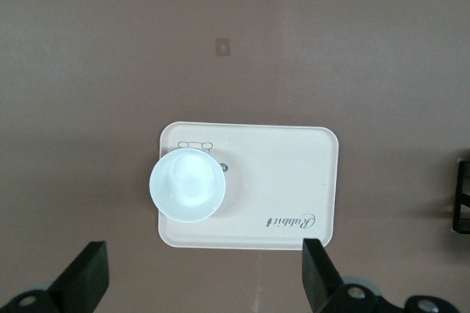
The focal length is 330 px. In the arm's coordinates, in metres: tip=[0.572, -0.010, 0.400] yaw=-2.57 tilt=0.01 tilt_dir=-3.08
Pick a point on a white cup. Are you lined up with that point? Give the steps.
White cup: at (187, 187)
Spot straight below the gripper: (219, 135)
Offset right in the image ≈ -0.055 m
Offset up in the image ≈ -0.085 m
Image right, in the arm's axes = (cos(yaw), sin(yaw)) = (cos(-2.57), sin(-2.57)) = (-0.841, -0.541)
Image up, in the arm's axes = (-sin(yaw), cos(yaw)) = (0.541, -0.841)
Move = offset right * image right + offset up * image up = -0.055 * (-0.841, -0.541) + (-0.085) * (0.541, -0.841) = (0.000, 0.101) m
New position = tip + move = (0.572, -0.010) + (0.000, 0.101) = (0.572, 0.091) m
Distance to move = sqrt(0.000^2 + 0.101^2) = 0.101 m
Lined up (within 0.02 m)? 0.101 >= 0.02, so no
